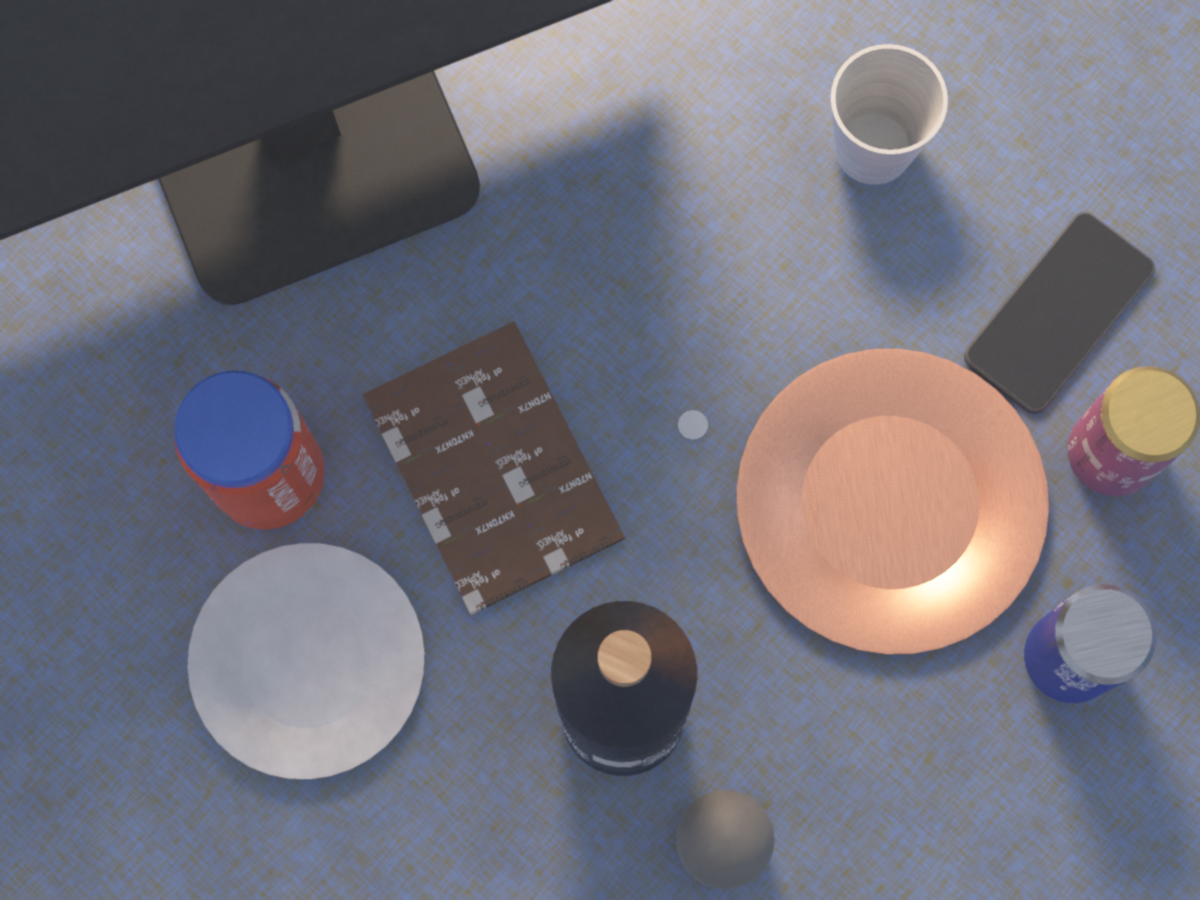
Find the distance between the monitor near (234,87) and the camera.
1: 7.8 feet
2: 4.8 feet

2: 4.8 feet

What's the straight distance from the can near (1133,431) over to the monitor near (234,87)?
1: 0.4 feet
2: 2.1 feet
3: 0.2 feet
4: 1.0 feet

2: 2.1 feet

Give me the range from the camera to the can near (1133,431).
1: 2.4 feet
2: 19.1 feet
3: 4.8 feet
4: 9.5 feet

3: 4.8 feet

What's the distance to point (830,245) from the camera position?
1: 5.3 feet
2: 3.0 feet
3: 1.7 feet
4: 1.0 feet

1: 5.3 feet

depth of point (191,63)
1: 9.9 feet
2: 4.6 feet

2: 4.6 feet

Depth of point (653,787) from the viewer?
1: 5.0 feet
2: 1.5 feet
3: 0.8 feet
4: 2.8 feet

1: 5.0 feet

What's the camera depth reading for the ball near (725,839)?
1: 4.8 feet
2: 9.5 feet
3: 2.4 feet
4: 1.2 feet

1: 4.8 feet

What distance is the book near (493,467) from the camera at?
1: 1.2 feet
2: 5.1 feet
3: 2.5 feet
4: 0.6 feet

2: 5.1 feet

